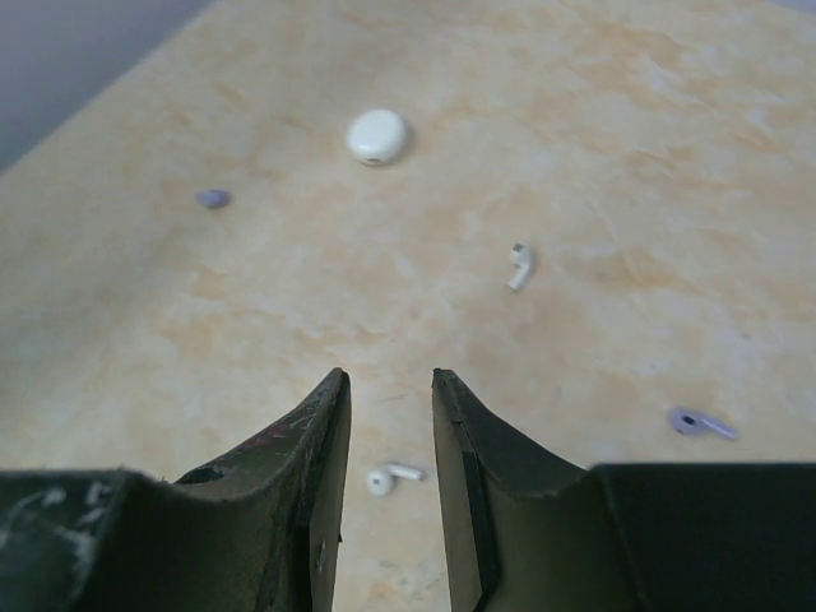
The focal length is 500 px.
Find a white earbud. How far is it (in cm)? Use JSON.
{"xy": [380, 477], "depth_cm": 29.2}
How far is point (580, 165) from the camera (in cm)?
35.8
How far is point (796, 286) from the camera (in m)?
0.288
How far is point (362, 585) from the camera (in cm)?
27.9
